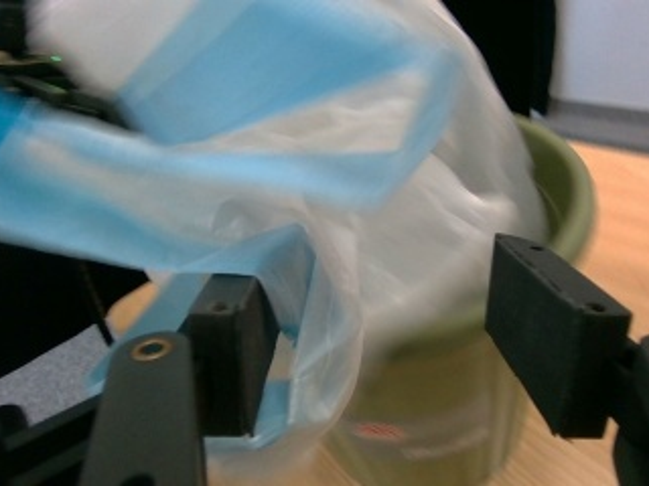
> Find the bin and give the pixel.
(x=556, y=183)
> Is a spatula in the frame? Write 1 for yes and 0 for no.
0
